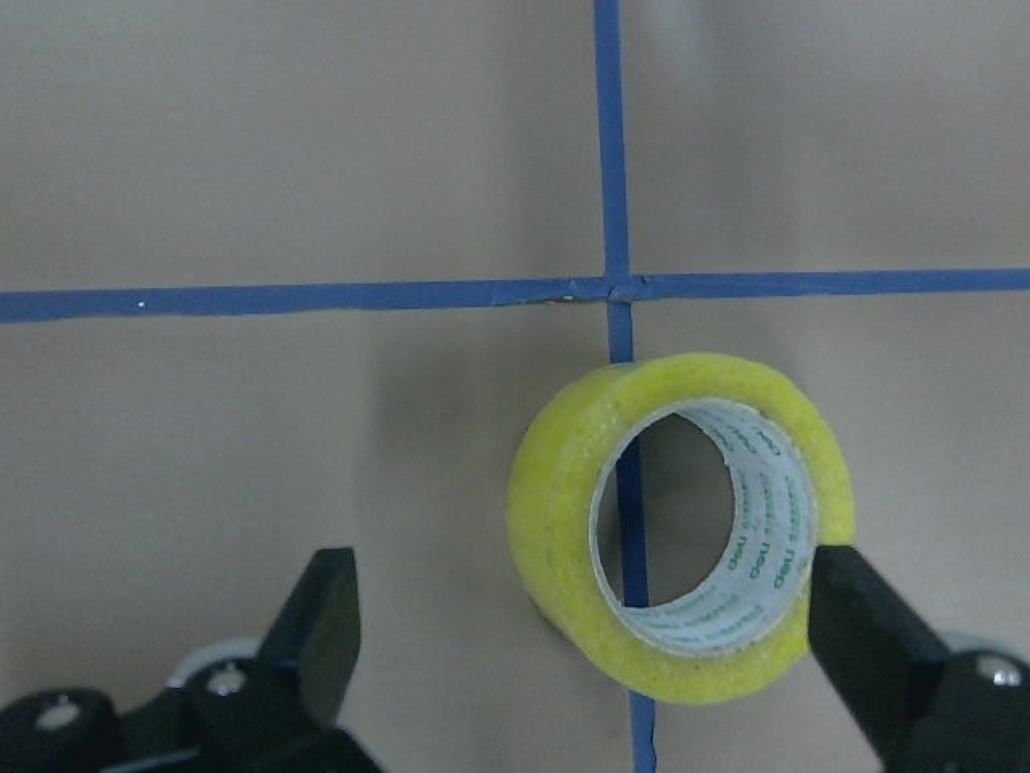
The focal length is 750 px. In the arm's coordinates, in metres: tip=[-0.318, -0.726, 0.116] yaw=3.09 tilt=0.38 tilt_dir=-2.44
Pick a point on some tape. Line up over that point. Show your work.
Tape: at (725, 640)
Spot straight below the gripper: (477, 507)
Offset right in the image ≈ 0.074 m
Offset up in the image ≈ -0.042 m
Image right, in the arm's axes = (cos(yaw), sin(yaw)) = (cos(3.09), sin(3.09)) = (-0.999, 0.052)
Image up, in the arm's axes = (-sin(yaw), cos(yaw)) = (-0.052, -0.999)
Move = offset right · image right + offset up · image up = 0.074 · (-0.999, 0.052) + (-0.042) · (-0.052, -0.999) = (-0.072, 0.046) m
New position = tip + move = (-0.318, -0.726) + (-0.072, 0.046) = (-0.390, -0.680) m
Length of the move = √((-0.072)² + 0.046²) = 0.085 m
Lined up to begin with (within 0.02 m)? 0.085 ≥ 0.02, so no
